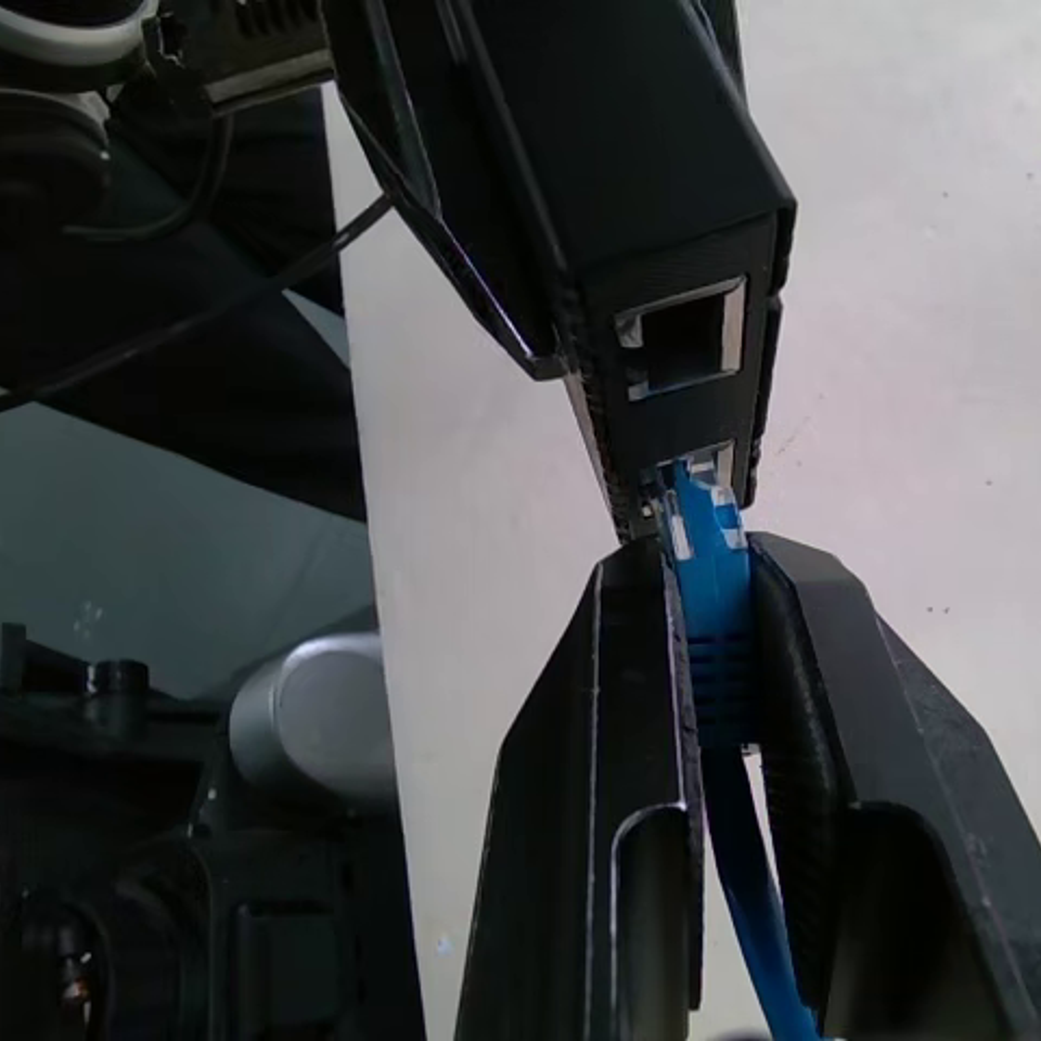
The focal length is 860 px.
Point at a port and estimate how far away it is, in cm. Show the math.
Pixel: (682, 341)
Edges: (626, 356), (743, 323)
Span in pixels = √((743 - 626)² + (356 - 323)²) = 122 px
True span ≈ 1.2 cm
Distance from the camera = focal length · true span / span in pixels = 860 · 1.2 / 122 = 8.5 cm
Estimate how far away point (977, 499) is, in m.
0.213
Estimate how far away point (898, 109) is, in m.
0.268
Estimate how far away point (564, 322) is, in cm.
8.0
